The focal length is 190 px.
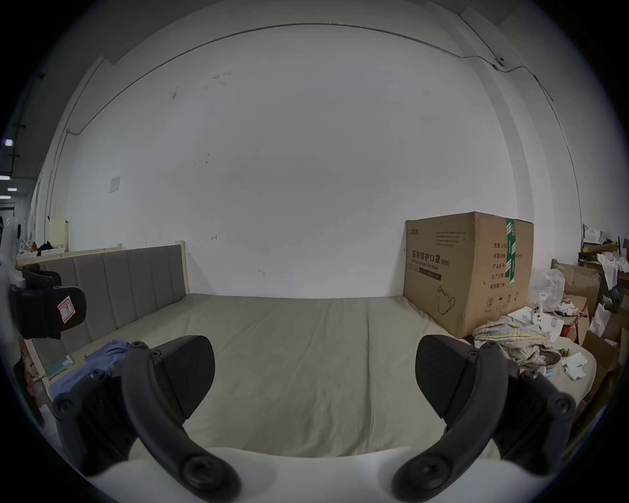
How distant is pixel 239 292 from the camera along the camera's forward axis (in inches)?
45.13

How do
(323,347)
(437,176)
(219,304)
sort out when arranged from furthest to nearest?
(437,176) → (219,304) → (323,347)

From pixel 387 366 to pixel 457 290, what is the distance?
0.428 metres

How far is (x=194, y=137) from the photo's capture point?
1.042 metres

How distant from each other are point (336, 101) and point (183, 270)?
159.3 cm

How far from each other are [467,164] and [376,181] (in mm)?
860

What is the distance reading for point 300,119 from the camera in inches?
40.82

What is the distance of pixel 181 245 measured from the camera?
1.083 metres

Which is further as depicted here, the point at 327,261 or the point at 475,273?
the point at 327,261

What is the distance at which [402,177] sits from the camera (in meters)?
1.070

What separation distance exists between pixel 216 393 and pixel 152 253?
875 millimetres

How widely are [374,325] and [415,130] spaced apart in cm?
131.8

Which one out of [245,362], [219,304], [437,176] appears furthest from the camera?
[437,176]

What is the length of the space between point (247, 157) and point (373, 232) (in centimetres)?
94.6

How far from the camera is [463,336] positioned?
536 millimetres

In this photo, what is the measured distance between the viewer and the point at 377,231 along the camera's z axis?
1112mm

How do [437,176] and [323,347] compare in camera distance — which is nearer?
[323,347]

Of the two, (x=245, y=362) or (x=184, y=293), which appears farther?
(x=184, y=293)

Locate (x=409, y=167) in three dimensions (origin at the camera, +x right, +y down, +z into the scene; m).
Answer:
(0.636, -0.565, 1.060)

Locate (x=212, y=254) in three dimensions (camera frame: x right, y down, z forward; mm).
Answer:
(-680, 18, 1124)

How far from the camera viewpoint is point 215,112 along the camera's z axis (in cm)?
102.4

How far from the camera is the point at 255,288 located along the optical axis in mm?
1144

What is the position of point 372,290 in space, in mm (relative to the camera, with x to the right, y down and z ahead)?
(376, 248, 1145)
